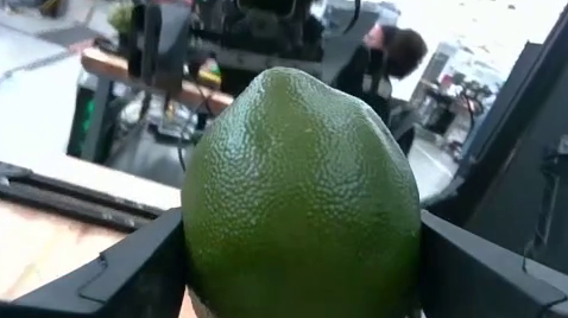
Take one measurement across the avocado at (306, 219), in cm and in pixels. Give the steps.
Real size ≈ 5.9 cm
Endpoints: (183, 219), (420, 219)
Size in pixels = 420 - 183 = 237 px
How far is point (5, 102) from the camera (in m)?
2.70
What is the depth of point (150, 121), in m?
2.57
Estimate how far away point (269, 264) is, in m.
0.09
